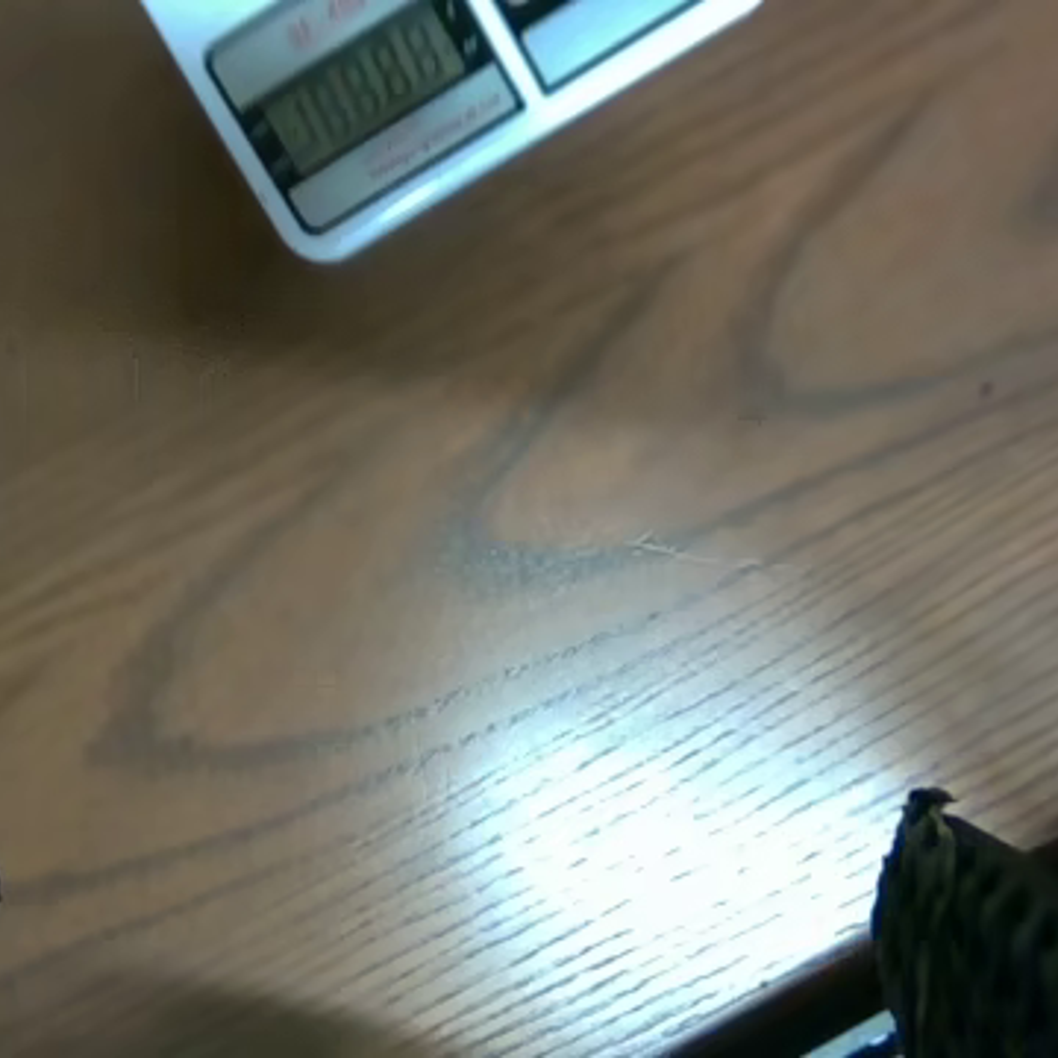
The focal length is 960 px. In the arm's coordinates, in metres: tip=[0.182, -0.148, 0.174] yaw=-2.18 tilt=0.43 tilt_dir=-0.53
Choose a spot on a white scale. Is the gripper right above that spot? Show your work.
White scale: pixel (371, 98)
Going straight down, the gripper lands at: (460, 630)
Error right in the image ≈ -0.026 m
Error up in the image ≈ 0.143 m
Image right, in the arm's axes = (cos(yaw), sin(yaw)) = (cos(-2.18), sin(-2.18)) = (-0.572, -0.820)
Image up, in the arm's axes = (-sin(yaw), cos(yaw)) = (0.820, -0.572)
Move = error right × image right + error up × image up = -0.026 × (-0.572, -0.820) + 0.143 × (0.820, -0.572) = (0.132, -0.060) m
Goal = tip + move = (0.182, -0.148) + (0.132, -0.060) = (0.314, -0.208) m
Distance to move = √(0.132² + (-0.060)²) = 0.145 m
Lined up (within 0.02 m)? 0.145 ≥ 0.02, so no
